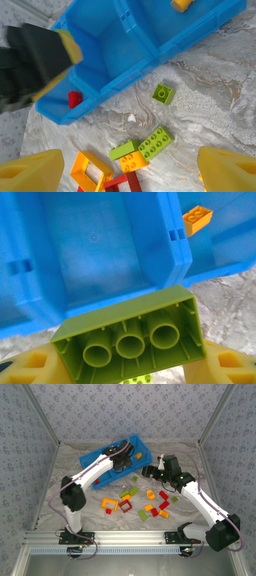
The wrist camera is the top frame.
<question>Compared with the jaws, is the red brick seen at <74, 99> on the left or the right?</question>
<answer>left</answer>
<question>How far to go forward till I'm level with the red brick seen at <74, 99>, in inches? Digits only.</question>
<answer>12.4</answer>
